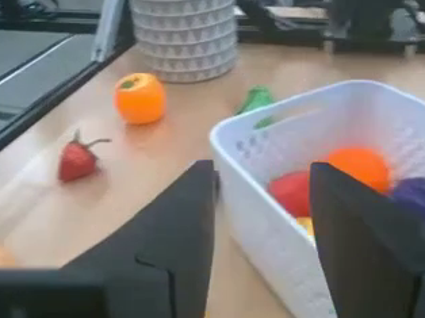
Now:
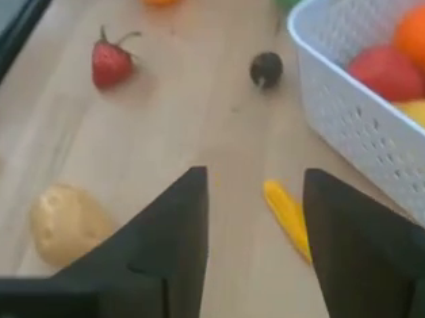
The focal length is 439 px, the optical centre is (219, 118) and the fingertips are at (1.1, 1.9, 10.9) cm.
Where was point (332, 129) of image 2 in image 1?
[247, 241]
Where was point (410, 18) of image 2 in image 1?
[334, 155]
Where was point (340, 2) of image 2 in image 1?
[264, 128]
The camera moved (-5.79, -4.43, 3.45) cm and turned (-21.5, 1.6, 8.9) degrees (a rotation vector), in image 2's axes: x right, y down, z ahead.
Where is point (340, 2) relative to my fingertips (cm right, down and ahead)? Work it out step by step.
In image 1: (264, 128)
Lens distortion: small
With the camera's turn undone = (264, 128) rotated by (21.5, -1.6, -8.9) degrees = (242, -49)
Parallax in x = 242 - 340 = -98 px
Pixels from centre = 242 - 219 = 23 px
Depth = (focal length × move right - pixels from centre × move ahead) / parallax = (439 × (-5.79) - 23 × 3.45) / (-98) = (-2541.81 - 79.35) / (-98) = -2621.16 / (-98) = 26.7 cm
Right of the camera = (x - centre x) × depth / focal length = (340 - 219) × 26.7 / 439 = 7.4 cm
Down from the camera = (y - centre y) × depth / focal length = (2 - 118) × 26.7 / 439 = -7.1 cm
From the fingertips = (right, down, depth) - fingertips = (7.4, -7.1, 26.7) - (1.1, 1.9, 10.9) = (6.3, -9.0, 15.8) cm
Would closing now pinch that exact spot? no
